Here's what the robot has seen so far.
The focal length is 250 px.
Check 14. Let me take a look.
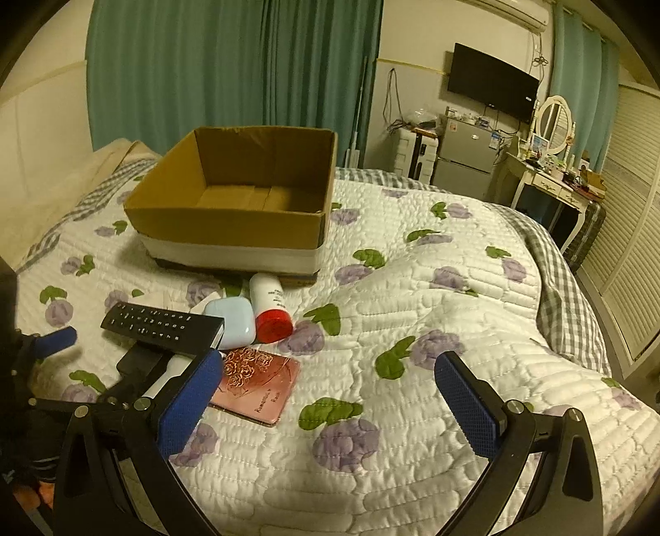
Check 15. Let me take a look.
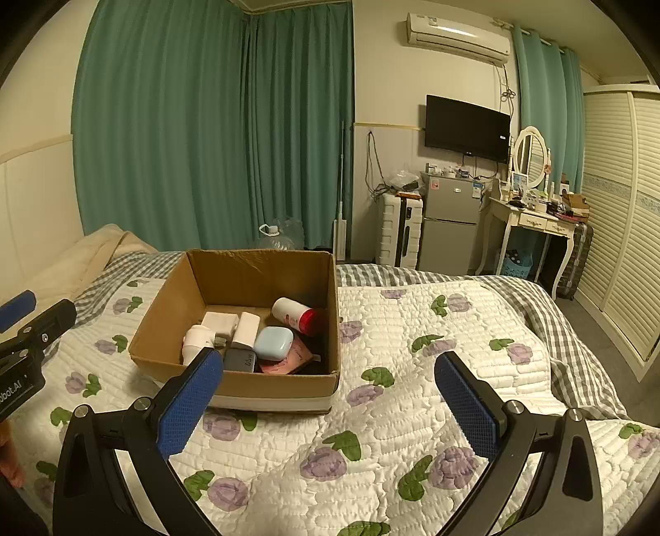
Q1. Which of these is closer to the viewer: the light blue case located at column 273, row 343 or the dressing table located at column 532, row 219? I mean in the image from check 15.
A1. the light blue case

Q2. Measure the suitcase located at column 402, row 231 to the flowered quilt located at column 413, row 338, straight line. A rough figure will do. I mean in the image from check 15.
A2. 140 centimetres

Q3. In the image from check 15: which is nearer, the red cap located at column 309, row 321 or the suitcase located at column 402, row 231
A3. the red cap

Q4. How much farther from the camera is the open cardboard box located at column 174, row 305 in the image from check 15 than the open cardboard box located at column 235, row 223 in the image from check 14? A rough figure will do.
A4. 8 centimetres

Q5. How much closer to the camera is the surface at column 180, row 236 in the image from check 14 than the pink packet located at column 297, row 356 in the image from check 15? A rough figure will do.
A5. 8 centimetres

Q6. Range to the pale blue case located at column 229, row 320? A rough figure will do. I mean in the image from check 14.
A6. 22 centimetres

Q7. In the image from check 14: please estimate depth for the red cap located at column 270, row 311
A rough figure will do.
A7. 23 centimetres

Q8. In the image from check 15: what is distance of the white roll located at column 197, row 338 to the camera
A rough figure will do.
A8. 30 centimetres

